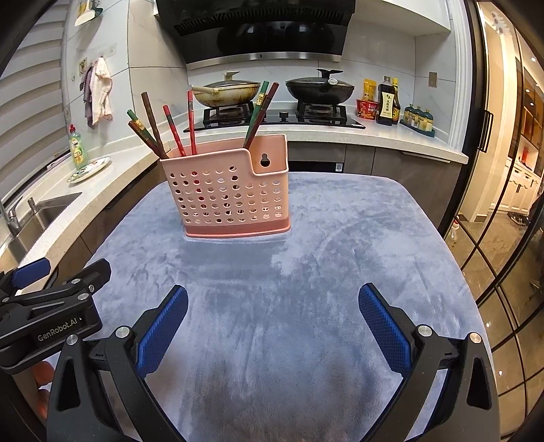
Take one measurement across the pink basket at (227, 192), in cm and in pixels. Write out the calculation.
Physical size ≈ 15.9 cm
Edge pixels: (222, 140), (233, 237)
Size in pixels = sqrt((233 - 222)^2 + (237 - 140)^2) = 98 px
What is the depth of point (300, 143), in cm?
70.9
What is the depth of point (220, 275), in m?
0.281
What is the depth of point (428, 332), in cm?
6.2
